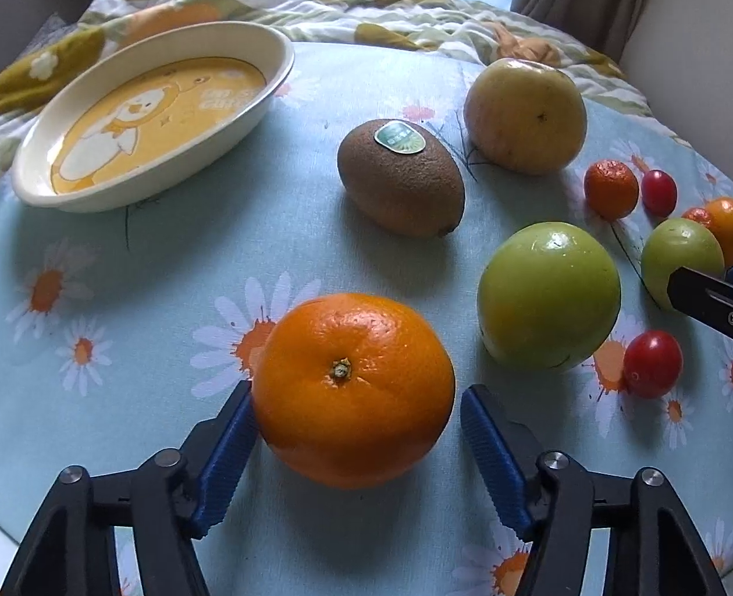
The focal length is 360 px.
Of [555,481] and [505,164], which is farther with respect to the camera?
[505,164]

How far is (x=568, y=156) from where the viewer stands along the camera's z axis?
161 millimetres

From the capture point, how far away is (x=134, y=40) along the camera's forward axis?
0.508 meters

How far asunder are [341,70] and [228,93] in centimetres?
8.6

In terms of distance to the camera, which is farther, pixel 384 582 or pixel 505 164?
pixel 505 164

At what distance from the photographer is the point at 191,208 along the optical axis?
16.0 cm

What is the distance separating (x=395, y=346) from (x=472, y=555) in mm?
86

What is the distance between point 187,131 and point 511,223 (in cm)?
18.9

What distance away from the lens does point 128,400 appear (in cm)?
11.6

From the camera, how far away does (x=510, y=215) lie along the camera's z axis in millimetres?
170

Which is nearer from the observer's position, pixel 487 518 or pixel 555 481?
pixel 555 481

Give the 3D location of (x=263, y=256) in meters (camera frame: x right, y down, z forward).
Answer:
(-0.044, -0.018, 0.150)

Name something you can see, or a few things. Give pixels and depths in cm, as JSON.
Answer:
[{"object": "kiwi", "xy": [401, 178], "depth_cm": 13.4}, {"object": "cream oval dish", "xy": [156, 114], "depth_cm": 18.7}, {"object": "daisy tablecloth", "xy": [133, 288], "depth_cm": 13.8}, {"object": "yellow apple", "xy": [526, 114], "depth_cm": 14.7}, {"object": "large orange", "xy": [353, 387], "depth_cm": 8.3}]

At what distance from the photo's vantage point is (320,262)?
15.0 cm

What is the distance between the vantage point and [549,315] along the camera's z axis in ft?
0.322

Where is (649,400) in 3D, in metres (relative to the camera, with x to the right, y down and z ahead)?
(0.137, 0.050, 0.128)

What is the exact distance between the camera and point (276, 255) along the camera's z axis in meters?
0.150

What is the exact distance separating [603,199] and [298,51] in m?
0.252
